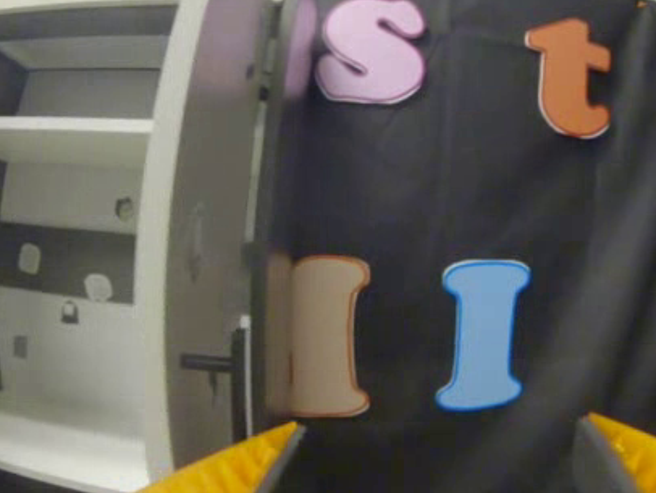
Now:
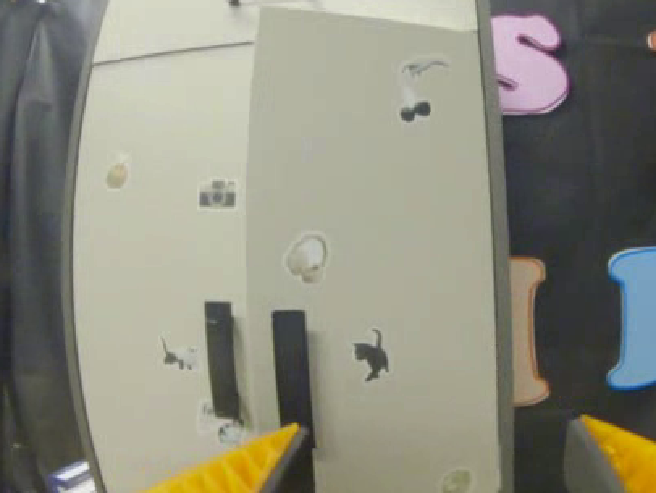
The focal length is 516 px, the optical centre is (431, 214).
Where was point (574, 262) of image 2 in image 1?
[404, 268]
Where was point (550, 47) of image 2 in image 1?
[411, 35]
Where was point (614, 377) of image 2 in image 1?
[444, 396]
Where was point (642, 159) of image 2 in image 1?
[498, 163]
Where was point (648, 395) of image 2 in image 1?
[484, 419]
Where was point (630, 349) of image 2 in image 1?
[464, 369]
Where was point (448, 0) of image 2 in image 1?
out of view
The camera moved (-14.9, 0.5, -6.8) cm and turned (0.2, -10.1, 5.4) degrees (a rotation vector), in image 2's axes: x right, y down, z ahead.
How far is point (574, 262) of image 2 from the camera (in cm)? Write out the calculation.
Match in image 1: (404, 268)
Lens distortion: too large to triangulate
Depth by eye ≈ 93.0 cm
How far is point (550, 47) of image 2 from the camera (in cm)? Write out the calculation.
Match in image 1: (411, 35)
Lens distortion: too large to triangulate
Depth by eye ≈ 95.5 cm
